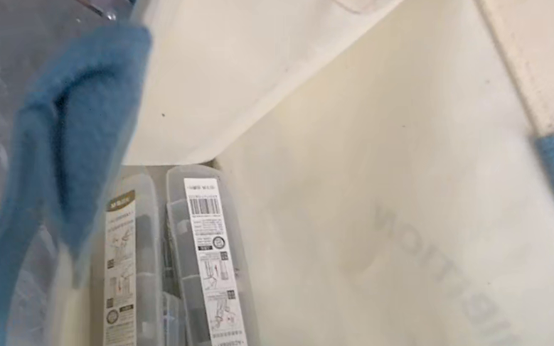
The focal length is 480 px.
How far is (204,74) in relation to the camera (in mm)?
195

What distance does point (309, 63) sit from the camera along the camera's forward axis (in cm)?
18.6

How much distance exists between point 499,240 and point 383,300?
0.057 meters

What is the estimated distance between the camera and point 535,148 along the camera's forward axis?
17.2 centimetres

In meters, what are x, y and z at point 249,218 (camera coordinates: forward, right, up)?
(0.285, -0.018, -0.026)

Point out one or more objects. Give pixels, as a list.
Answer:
- compass sets (119,297)

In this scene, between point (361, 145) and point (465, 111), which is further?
point (361, 145)

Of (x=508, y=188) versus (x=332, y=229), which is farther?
(x=332, y=229)

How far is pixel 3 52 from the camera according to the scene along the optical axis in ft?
0.973

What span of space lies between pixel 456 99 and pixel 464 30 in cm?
2.0

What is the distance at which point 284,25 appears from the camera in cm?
16.2

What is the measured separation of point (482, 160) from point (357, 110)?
50mm

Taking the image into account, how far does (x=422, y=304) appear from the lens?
210 mm

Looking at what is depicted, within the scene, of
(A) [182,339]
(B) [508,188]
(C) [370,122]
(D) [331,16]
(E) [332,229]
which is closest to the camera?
(D) [331,16]

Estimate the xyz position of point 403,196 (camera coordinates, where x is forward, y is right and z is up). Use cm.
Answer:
(20.5, 4.5, -1.0)

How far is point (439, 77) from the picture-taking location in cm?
18.4

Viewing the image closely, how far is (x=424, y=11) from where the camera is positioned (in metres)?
0.179

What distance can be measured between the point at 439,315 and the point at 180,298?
0.140m
